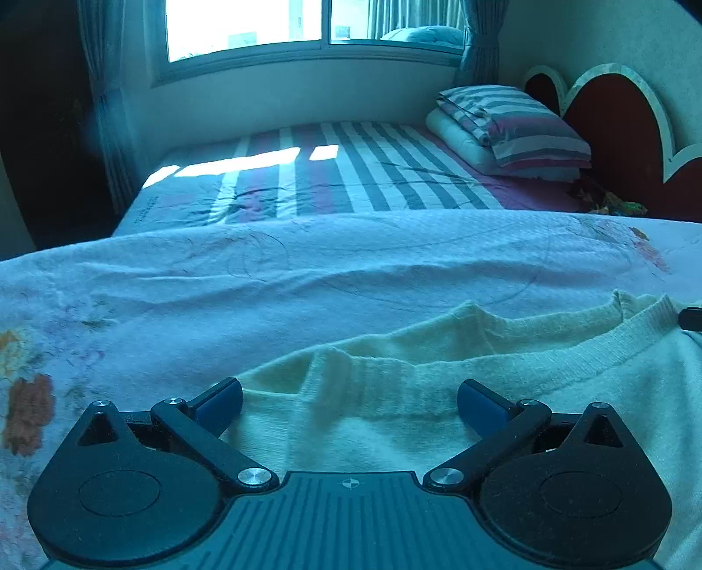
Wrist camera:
Input: which is deeper pixel 368,128 or pixel 243,171
Answer in a sentence.
Output: Pixel 368,128 is further.
Input: What's the depth to pixel 149,404, in metres? Answer in a sentence.
Output: It's about 0.149 m away.
Input: Of the two, pixel 171,138 and pixel 495,157, which one is farther back? Answer in a sentence.
Output: Pixel 171,138 is more distant.
Input: What is the distance between pixel 386,349 and pixel 495,157, measured point to point, in metres? Tell me briefly.
Output: Close to 1.160 m.
Input: Depth to pixel 207,91, please. [metres] Tell me briefly.
Output: Roughly 1.250 m from the viewpoint.
Input: Depth reading at pixel 386,349, in metres? Tell me briefly.
Output: Around 0.178 m.
